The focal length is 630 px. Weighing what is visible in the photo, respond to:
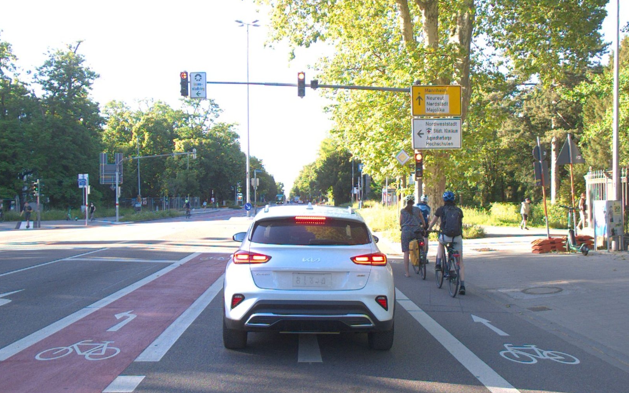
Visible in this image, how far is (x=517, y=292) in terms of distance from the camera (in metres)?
11.1

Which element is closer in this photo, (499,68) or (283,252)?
(283,252)

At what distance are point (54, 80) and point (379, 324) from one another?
62305mm

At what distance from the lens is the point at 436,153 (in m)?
25.8

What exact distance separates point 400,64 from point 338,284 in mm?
18371

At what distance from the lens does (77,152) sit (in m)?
66.7

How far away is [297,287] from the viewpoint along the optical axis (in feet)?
19.9

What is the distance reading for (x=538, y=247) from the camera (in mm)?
17063

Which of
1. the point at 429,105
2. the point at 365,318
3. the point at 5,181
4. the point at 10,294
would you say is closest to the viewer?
the point at 365,318

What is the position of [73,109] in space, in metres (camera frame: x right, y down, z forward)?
(-23.89, -8.17, 62.82)

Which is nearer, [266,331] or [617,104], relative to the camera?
[266,331]

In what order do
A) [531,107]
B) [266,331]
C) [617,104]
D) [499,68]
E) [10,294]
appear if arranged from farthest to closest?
1. [531,107]
2. [499,68]
3. [617,104]
4. [10,294]
5. [266,331]

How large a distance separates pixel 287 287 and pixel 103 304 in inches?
178

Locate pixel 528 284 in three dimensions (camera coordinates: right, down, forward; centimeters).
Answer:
(401, 157, 1176)

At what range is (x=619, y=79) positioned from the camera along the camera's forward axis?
669 inches

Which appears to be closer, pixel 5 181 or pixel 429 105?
pixel 429 105

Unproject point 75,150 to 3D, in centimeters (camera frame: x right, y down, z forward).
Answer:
(-2437, -445, 6451)

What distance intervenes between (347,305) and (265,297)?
80cm

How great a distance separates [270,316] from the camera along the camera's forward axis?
6.04m

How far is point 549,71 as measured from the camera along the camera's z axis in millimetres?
27579

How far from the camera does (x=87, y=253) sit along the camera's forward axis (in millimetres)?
18301

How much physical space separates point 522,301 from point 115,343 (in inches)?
253

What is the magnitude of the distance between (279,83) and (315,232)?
16989mm
